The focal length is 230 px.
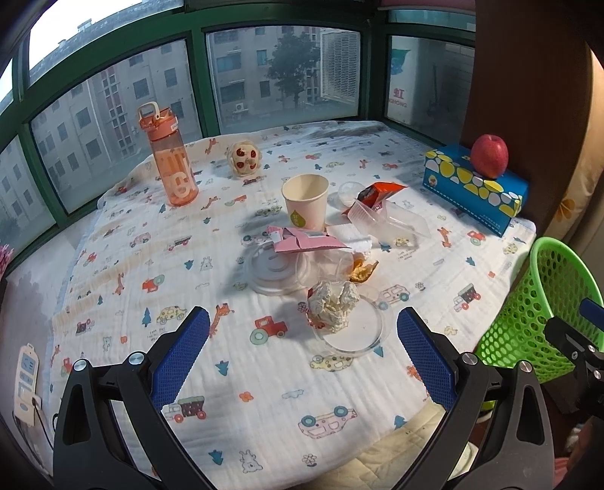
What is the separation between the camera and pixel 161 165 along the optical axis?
0.390 m

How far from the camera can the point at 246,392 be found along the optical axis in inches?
8.00

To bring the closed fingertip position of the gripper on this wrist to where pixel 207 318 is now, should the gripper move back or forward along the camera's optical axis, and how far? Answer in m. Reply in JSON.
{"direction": "back", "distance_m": 0.024}

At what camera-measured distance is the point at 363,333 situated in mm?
247

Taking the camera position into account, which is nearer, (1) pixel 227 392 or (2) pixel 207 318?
(2) pixel 207 318

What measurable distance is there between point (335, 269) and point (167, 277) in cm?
25.9

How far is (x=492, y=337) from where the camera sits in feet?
0.687

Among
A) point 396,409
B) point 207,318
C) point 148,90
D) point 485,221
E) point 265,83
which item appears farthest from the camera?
point 265,83

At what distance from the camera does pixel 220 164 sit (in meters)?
0.592

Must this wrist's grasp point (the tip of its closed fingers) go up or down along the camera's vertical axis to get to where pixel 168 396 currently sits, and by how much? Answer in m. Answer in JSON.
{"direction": "down", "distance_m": 0.022}

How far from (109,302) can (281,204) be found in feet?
1.209

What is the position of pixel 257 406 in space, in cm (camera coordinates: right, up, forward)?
(-4.7, -16.6, 19.2)

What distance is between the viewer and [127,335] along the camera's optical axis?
243 mm

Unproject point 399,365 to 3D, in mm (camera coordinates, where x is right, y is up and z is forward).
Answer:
(104, -131, 211)

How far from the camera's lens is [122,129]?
0.465 metres

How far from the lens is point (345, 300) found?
21.6 centimetres

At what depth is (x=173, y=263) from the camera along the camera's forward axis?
340mm

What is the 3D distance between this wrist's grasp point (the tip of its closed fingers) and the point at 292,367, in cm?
13.6

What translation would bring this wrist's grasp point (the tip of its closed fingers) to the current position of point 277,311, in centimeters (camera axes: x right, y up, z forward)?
(-3.2, -4.9, 14.5)

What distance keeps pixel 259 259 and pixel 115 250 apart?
336mm

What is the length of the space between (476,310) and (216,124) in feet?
2.517

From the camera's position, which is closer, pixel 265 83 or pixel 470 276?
pixel 470 276

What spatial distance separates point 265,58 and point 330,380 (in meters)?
0.801

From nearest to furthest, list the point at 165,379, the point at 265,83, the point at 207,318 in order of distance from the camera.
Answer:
the point at 165,379 < the point at 207,318 < the point at 265,83

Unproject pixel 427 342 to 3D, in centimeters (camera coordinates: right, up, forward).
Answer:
(5.0, -4.0, 7.8)

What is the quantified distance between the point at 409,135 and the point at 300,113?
0.406 meters

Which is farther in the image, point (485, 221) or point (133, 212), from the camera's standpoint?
point (133, 212)
